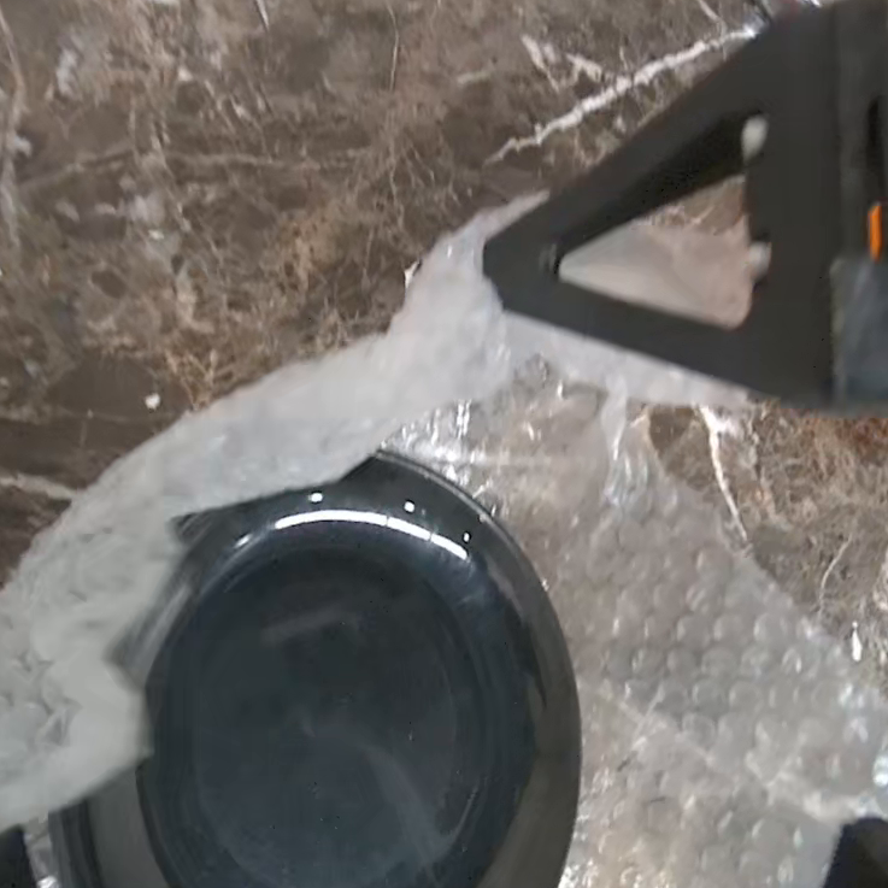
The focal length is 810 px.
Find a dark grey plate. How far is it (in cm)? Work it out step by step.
Pixel: (340, 776)
Opposite edges: (143, 689), (560, 876)
Span in pixels = sqrt((560 - 143)**2 + (876 - 689)**2) = 457 px
True span ~ 12.7 cm
Depth = focal length * true span / span in pixels = 810 * 12.7 / 457 = 22.5 cm
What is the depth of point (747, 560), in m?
0.329
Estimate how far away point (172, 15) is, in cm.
28.3
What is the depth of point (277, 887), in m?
0.212
